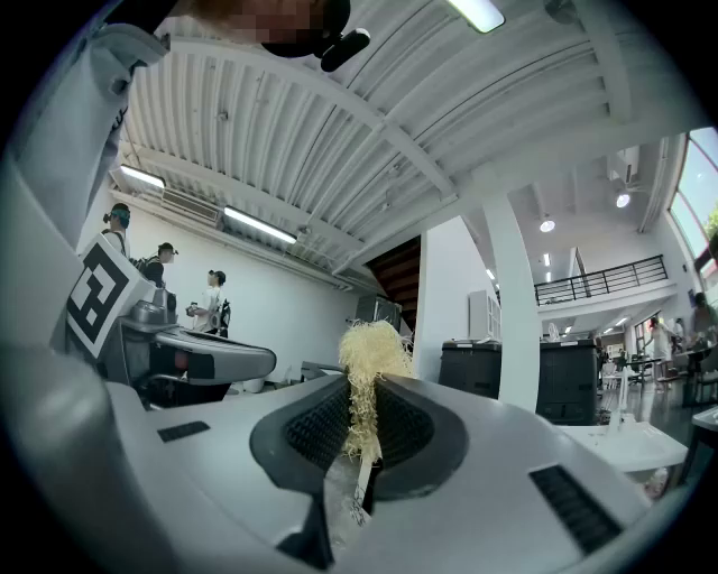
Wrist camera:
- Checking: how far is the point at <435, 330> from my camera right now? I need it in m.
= 1.87
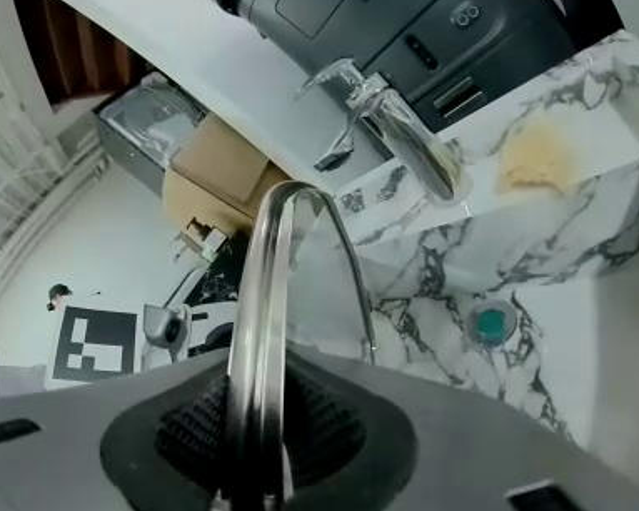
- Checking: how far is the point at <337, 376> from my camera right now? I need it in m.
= 0.09
